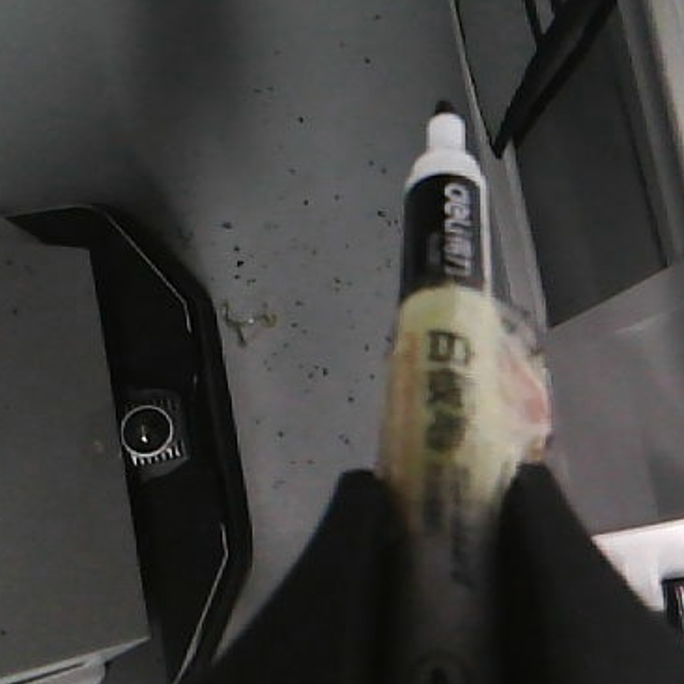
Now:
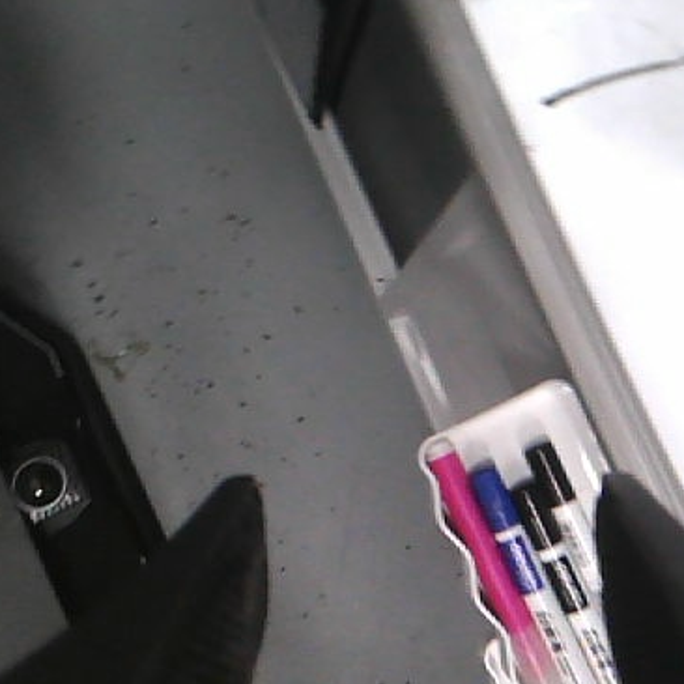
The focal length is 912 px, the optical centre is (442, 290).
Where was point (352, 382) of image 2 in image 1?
hidden
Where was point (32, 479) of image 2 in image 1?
[141, 424]
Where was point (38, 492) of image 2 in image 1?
[143, 438]
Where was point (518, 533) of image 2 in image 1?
hidden
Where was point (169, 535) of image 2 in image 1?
[253, 507]
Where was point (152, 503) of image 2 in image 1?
[243, 472]
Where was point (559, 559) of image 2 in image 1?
out of view
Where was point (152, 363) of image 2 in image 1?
[275, 337]
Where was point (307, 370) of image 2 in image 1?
hidden
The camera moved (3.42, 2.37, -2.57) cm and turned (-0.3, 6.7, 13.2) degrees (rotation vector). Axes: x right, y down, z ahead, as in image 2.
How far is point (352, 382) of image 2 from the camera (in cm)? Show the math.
Match in image 1: hidden, so can't triangulate
Depth by eye: about 110.1 cm
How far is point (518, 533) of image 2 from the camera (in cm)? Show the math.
Match in image 1: hidden, so can't triangulate
Depth by eye: about 44.0 cm
